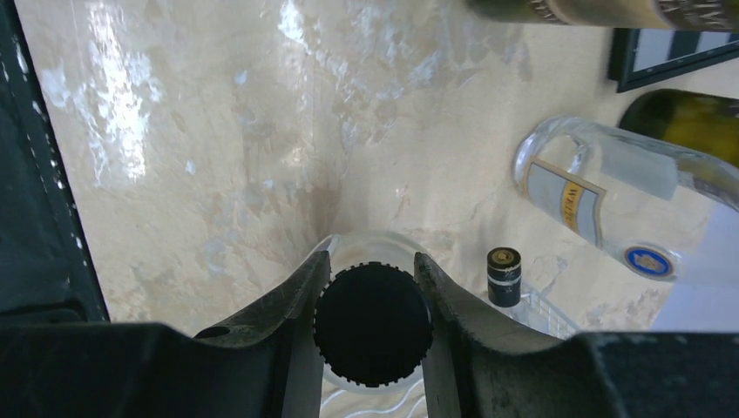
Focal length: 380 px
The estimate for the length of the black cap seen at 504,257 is 0.054 m.
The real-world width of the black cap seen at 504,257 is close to 0.027 m.
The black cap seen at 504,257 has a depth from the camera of 0.328 m.
